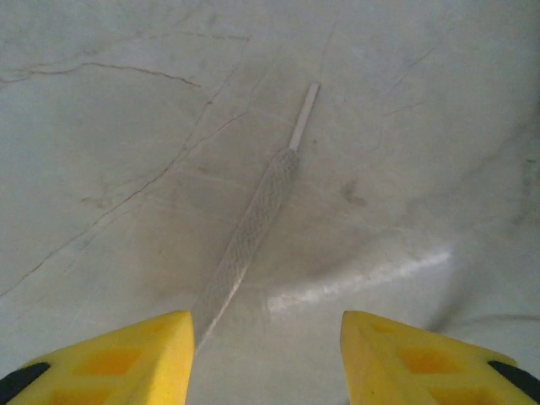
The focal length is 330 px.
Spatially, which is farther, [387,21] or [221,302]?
[221,302]

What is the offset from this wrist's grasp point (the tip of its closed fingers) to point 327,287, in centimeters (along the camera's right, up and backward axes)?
(2.0, 0.8, -1.6)

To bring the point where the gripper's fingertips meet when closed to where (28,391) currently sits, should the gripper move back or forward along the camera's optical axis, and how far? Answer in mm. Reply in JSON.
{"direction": "back", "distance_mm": 37}

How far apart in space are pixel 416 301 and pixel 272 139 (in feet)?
0.248

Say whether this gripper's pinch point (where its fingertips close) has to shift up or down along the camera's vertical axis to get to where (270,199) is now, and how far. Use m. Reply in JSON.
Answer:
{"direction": "up", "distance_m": 0.036}

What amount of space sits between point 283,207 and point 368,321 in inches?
1.52

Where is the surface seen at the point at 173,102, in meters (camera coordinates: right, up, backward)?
(-0.024, 0.027, -0.087)

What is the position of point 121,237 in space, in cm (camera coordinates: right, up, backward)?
(-4.2, -1.0, -9.7)

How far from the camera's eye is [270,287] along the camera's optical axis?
0.107m

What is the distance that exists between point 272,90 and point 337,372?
10.1 centimetres

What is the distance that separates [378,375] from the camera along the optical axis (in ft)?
0.215

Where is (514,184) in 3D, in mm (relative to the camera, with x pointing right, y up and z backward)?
(79, 6, -104)

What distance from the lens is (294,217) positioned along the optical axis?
3.94 inches

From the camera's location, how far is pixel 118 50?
0.082 metres

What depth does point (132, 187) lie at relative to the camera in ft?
0.304

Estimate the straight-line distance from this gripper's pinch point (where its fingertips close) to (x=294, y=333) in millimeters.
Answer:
25

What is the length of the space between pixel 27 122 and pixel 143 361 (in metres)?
0.067

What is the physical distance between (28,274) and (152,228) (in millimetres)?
40

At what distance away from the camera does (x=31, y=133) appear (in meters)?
0.086

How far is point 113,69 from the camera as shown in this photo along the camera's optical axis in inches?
3.26

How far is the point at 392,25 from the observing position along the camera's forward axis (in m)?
0.086

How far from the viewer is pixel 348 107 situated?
3.60 inches

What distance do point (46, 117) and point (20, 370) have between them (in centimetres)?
5.9

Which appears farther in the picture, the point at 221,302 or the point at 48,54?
the point at 221,302
